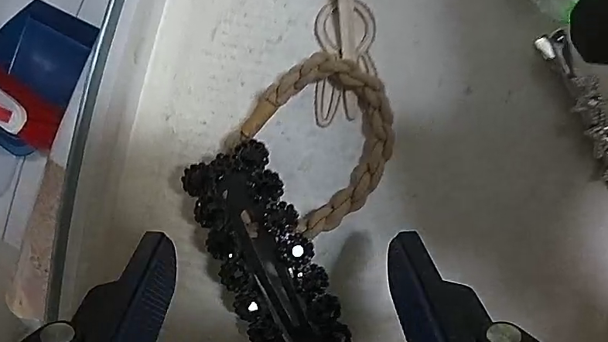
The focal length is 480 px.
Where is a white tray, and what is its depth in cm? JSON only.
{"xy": [596, 269], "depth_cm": 14.1}
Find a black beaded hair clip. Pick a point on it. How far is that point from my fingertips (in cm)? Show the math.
Where the fingertips would meet: at (281, 243), depth: about 13.1 cm
Black beaded hair clip: at (282, 298), depth: about 13.4 cm
Ahead = object depth - fingertip depth = 13.4 - 13.1 = 0.3 cm
Right of the fingertips: about 0.0 cm
Down from the fingertips: about 1.8 cm
Straight-line distance = sqrt(ahead^2 + right^2 + down^2) = sqrt(0.3^2 + 0.0^2 + 1.8^2) = 1.8 cm
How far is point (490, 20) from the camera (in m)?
0.155
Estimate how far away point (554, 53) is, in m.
0.150
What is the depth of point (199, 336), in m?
0.145
